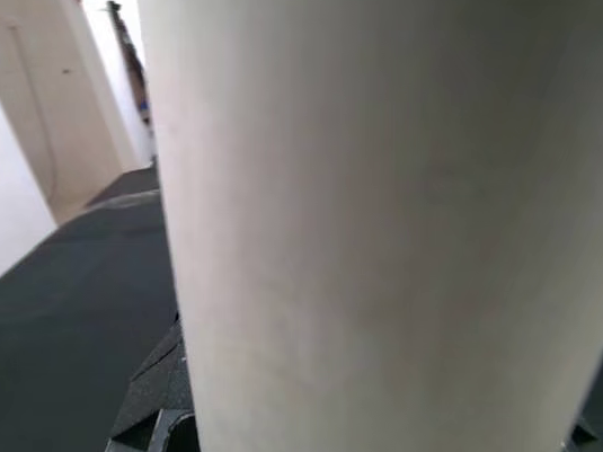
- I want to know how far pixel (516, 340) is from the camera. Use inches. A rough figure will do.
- About 2 in
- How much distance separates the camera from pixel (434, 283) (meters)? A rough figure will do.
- About 0.05 m
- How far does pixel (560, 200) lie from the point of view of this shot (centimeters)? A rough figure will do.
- About 5 cm
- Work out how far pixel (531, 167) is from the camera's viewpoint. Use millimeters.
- About 45 mm
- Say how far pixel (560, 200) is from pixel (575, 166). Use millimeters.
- About 4 mm
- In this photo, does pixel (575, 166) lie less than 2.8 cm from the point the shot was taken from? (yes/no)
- No
